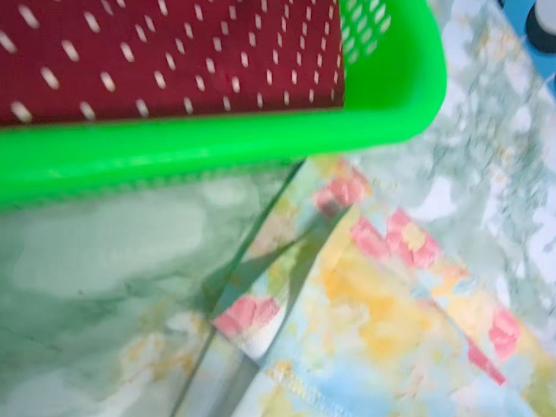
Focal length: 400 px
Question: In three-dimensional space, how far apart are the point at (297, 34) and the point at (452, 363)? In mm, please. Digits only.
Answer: 194

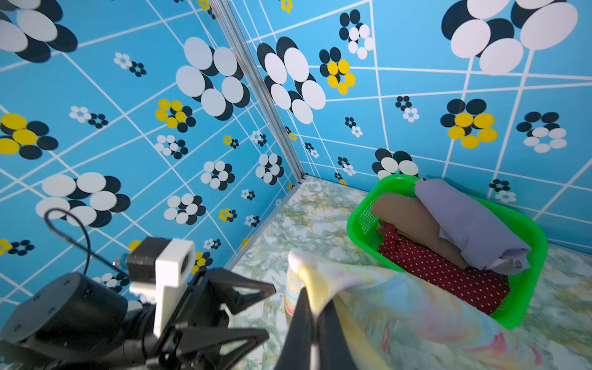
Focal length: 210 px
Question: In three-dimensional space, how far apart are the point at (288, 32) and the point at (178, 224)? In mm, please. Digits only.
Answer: 630

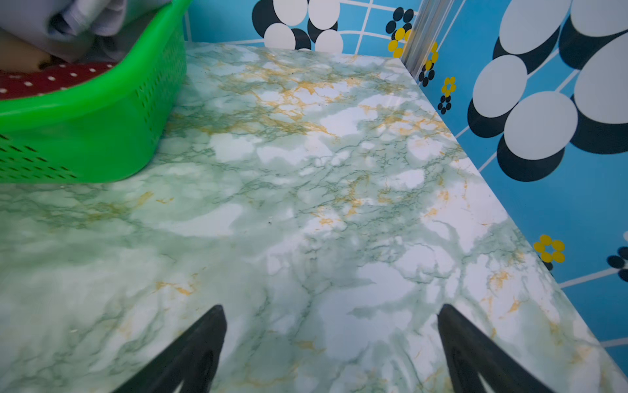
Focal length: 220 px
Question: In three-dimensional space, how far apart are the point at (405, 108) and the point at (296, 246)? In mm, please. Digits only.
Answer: 290

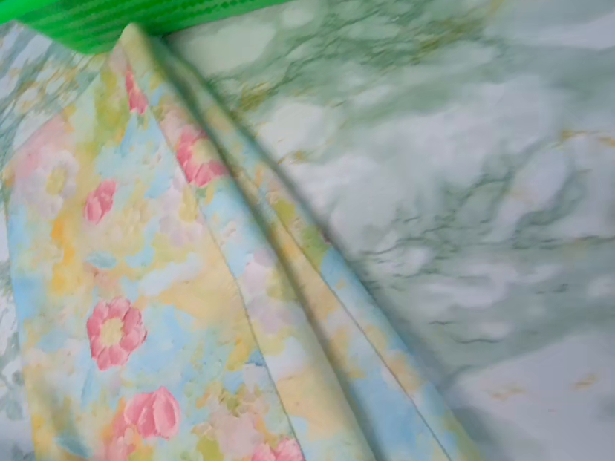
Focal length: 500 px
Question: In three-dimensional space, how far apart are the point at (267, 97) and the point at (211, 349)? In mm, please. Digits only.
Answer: 154

